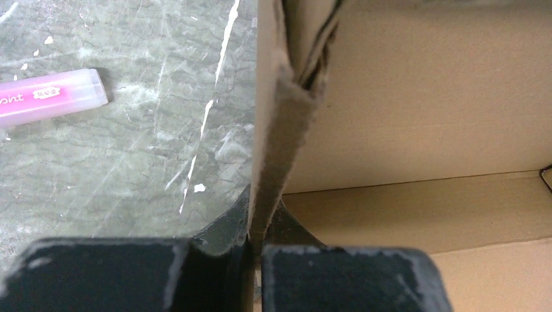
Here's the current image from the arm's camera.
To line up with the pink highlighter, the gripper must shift left.
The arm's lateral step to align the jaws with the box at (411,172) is 4 inches to the right.
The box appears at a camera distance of 8 inches.
